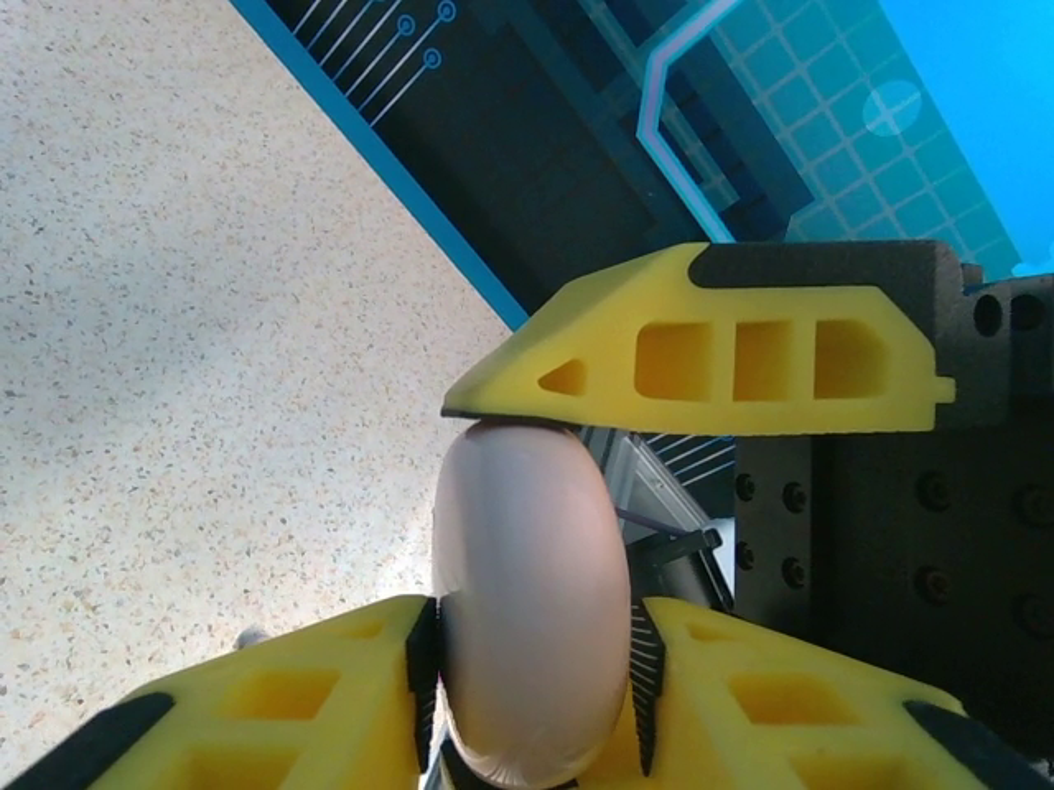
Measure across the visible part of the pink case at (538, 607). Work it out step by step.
Actual span ≈ 2.3 cm
Edges: (443, 607), (629, 607)
Apparent span = 629 - 443 = 186 px
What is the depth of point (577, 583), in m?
0.072
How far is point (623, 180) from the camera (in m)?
0.615
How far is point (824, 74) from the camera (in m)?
0.528
